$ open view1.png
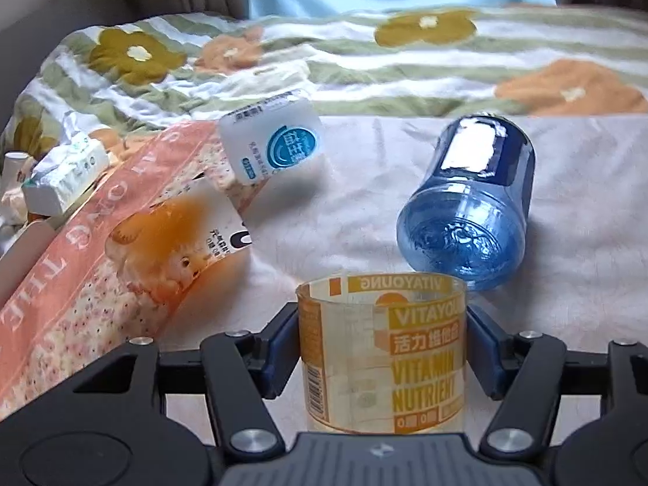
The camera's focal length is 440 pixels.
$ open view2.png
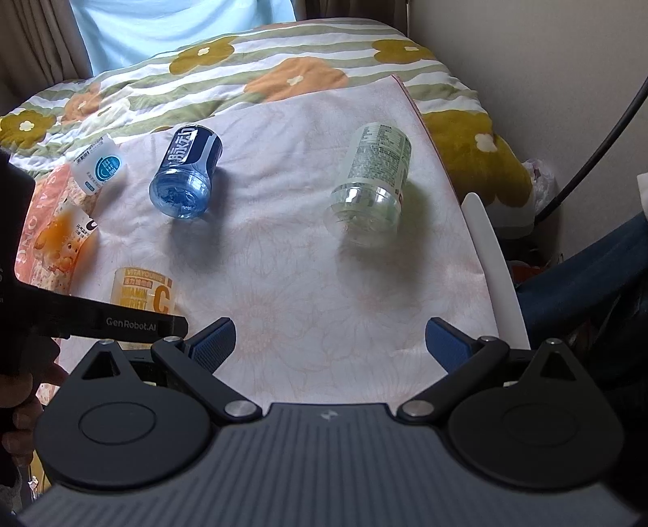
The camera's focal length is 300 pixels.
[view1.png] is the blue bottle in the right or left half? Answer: right
